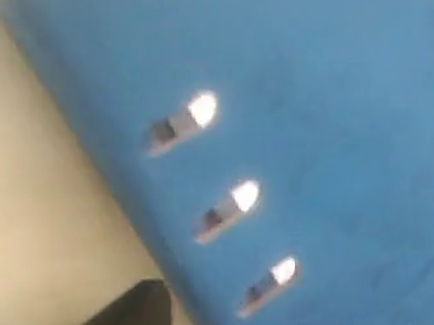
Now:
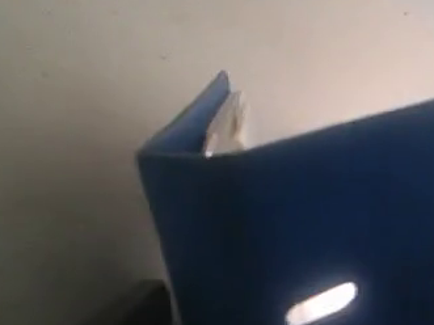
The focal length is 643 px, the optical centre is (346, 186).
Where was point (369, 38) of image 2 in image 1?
out of view
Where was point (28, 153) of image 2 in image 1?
out of view
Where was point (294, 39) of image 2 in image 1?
out of view
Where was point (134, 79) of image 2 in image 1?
out of view
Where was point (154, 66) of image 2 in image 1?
out of view
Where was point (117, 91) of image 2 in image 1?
out of view
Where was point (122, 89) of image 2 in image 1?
out of view
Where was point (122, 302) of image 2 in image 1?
on the gripper
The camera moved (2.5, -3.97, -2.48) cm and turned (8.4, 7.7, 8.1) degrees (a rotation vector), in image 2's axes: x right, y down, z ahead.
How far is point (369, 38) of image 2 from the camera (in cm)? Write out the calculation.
In image 1: out of view, so can't triangulate
Depth by eye ≈ 58.4 cm
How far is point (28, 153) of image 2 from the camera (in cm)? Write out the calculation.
In image 1: out of view, so can't triangulate
Depth by eye ≈ 19.6 cm
